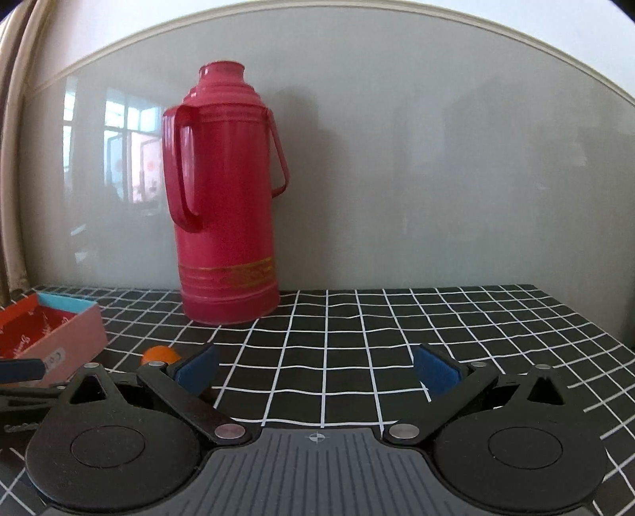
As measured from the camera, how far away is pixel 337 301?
1.468 feet

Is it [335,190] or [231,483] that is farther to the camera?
[335,190]

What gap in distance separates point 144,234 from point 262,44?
0.420m

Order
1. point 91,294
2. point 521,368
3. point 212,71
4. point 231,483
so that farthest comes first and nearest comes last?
point 91,294
point 212,71
point 521,368
point 231,483

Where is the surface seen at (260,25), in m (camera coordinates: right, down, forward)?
(-0.106, -0.455, 0.392)

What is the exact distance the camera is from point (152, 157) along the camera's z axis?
0.465 m

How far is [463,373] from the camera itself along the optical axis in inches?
3.34

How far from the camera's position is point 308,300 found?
0.458 meters

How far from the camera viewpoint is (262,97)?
1.425 feet

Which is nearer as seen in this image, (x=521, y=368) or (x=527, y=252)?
(x=521, y=368)

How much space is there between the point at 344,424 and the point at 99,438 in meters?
0.201

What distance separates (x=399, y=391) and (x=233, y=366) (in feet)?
0.547

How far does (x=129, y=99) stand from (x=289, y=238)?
449 mm

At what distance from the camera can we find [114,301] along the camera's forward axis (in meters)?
0.440

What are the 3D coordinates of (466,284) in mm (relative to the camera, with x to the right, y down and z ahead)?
(278, 20, 511)

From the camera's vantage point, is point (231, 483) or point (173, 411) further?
point (173, 411)

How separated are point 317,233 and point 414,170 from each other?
0.654ft

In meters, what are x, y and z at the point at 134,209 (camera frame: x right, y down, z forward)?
(-0.361, -0.126, 0.491)

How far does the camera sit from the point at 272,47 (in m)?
0.407

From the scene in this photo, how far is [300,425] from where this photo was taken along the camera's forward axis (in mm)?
211

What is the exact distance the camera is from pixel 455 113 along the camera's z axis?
0.432 m

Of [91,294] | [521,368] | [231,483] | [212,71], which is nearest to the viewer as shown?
[231,483]

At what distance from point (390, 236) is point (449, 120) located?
24.2 cm
